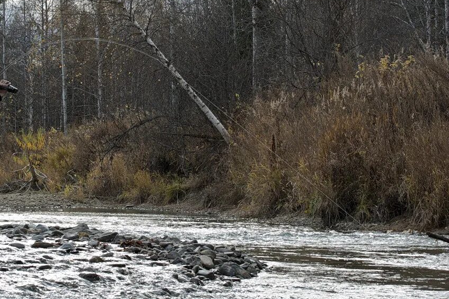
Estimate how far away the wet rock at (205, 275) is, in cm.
1231.2
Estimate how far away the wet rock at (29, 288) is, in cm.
1046.1
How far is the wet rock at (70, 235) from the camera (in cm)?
1656.2
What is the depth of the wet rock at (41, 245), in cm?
1469.5
